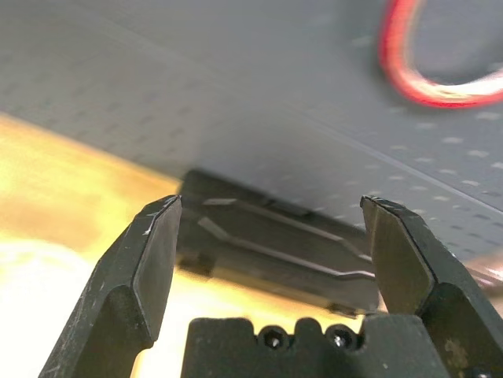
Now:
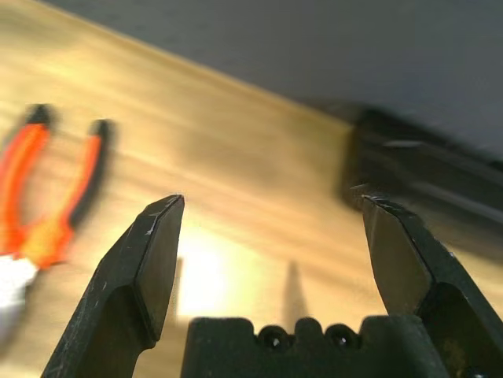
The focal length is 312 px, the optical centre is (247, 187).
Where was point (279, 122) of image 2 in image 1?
[111, 181]
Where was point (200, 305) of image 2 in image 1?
out of view
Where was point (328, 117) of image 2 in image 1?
[162, 175]
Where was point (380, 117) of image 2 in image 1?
[202, 176]
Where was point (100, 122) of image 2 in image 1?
out of view
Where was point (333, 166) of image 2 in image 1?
hidden
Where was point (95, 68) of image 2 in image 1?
out of view
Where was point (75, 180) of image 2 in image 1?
out of view
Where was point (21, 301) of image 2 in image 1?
out of view
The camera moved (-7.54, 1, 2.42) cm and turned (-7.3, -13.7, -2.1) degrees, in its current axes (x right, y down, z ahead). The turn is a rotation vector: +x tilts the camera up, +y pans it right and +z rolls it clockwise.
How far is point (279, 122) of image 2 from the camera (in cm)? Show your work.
Same point in image 1: (111, 181)
Lens distortion: small
With the camera's turn undone = (111, 181) rotated by (7.3, 13.7, 2.1) degrees = (193, 139)
Shift in x = 193 - 279 = -86 px
Pixels from centre = 193 - 247 = -54 px
Depth = (focal length * move right - pixels from centre * move ahead) / shift = (312 * (-7.54) - (-54) * 2.42) / (-86) = (-2352.48 - (-130.68)) / (-86) = -2221.8 / (-86) = 25.8 cm
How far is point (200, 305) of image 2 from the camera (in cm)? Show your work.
Same point in image 1: out of view, so can't triangulate
Estimated depth: about 19.0 cm
